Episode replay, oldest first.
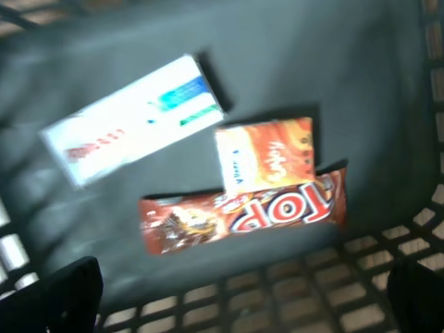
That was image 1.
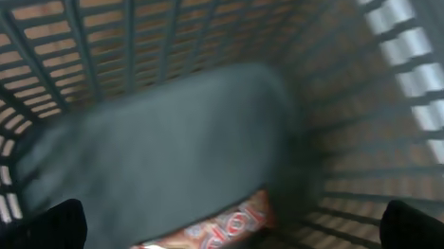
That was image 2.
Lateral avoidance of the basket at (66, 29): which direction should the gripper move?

right

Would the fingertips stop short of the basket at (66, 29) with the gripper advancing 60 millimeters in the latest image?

yep

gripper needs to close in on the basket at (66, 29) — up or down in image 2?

up

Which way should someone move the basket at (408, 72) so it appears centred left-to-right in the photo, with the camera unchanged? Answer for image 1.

left

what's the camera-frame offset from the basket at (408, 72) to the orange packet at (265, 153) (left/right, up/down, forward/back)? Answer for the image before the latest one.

122 millimeters to the left, 69 millimeters down, 15 millimeters back

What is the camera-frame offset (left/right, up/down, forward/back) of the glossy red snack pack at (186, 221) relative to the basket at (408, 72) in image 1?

187 millimeters to the left, 125 millimeters down, 0 millimeters back

